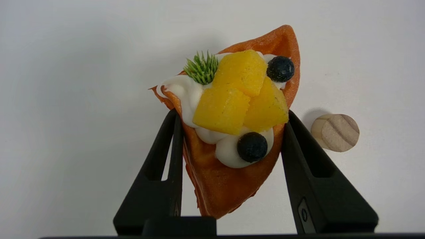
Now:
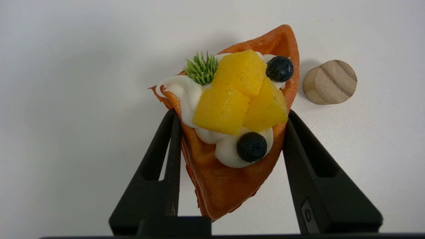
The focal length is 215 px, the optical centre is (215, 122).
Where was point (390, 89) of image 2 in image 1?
[389, 136]
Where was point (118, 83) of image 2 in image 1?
[148, 124]
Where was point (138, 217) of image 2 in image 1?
on the gripper
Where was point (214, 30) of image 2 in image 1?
hidden
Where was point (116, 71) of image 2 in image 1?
[147, 114]
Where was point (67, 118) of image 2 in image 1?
[103, 153]
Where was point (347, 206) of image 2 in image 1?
on the gripper
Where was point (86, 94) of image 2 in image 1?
[120, 133]
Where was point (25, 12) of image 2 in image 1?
[70, 60]
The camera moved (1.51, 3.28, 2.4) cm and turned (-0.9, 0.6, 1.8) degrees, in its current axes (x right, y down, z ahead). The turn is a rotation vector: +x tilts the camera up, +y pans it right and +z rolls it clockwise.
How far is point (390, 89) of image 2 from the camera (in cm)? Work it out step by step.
In image 1: (389, 136)
Lens distortion: small
Without the rotation = (389, 136) rotated by (0.9, -0.6, -1.8) degrees = (385, 127)
Disparity in y = 127 - 89 = 38 px
Pixels from centre = 127 - 122 = 5 px
Depth = (focal length * move down - pixels from centre * move ahead) / disparity = (215 * 3.28 - 5 * 2.4) / 38 = (705.2 - 12) / 38 = 693.2 / 38 = 18.2 cm
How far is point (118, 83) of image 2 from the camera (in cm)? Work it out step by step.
In image 1: (148, 124)
Lens distortion: small
Without the rotation = (148, 124) rotated by (0.9, -0.6, -1.8) degrees = (146, 123)
Disparity in y = 123 - 83 = 40 px
Pixels from centre = 123 - 122 = 1 px
Depth = (focal length * move down - pixels from centre * move ahead) / disparity = (215 * 3.28 - 1 * 2.4) / 40 = (705.2 - 2.4) / 40 = 702.8 / 40 = 17.6 cm
